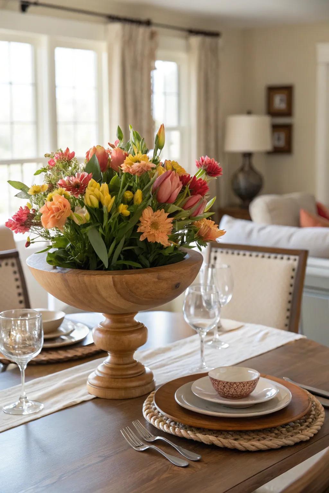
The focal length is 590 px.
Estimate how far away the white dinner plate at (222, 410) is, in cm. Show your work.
Edges: (175, 401), (291, 397)
Physical size ≈ 23.2 cm
Apparent size = √((291 - 175)² + (401 - 397)²) = 116 px
Depth = focal length × physical size / apparent size = 590 × 23.2 / 116 = 118.0 cm
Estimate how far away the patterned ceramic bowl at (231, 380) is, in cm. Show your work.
Edges: (208, 374), (260, 374)
Physical size ≈ 10.5 cm
Apparent size = 260 - 208 = 52 px
Depth = focal length × physical size / apparent size = 590 × 10.5 / 52 = 119.1 cm
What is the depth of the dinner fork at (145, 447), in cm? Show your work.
Edges: (121, 429), (186, 467)
Physical size ≈ 14.1 cm
Apparent size = √((186 - 121)² + (467 - 429)²) = 75 px
Depth = focal length × physical size / apparent size = 590 × 14.1 / 75 = 110.9 cm
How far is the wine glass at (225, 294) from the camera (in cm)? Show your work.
Edges: (216, 264), (216, 348)
Physical size ≈ 25.5 cm
Apparent size = 348 - 264 = 84 px
Depth = focal length × physical size / apparent size = 590 × 25.5 / 84 = 179.1 cm
